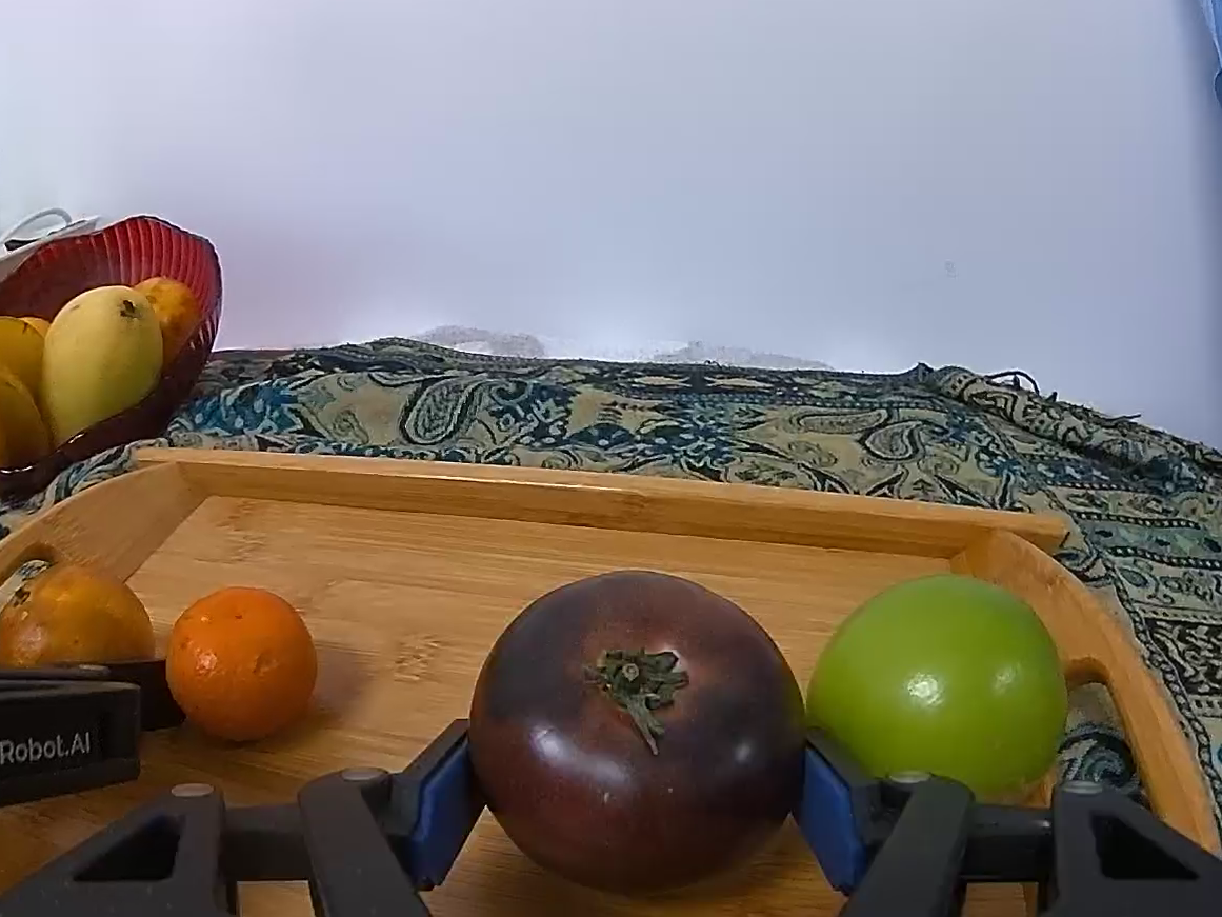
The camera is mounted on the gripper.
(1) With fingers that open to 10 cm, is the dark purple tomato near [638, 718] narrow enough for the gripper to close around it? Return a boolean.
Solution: true
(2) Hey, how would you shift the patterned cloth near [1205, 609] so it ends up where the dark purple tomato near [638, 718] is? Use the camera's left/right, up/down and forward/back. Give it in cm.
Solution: left: 22.9 cm / down: 0.0 cm / back: 14.1 cm
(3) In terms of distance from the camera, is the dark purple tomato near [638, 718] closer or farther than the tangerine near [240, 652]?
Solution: closer
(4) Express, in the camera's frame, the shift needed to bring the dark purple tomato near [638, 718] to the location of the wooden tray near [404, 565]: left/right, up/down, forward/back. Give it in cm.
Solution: left: 7.9 cm / up: 1.9 cm / forward: 14.2 cm
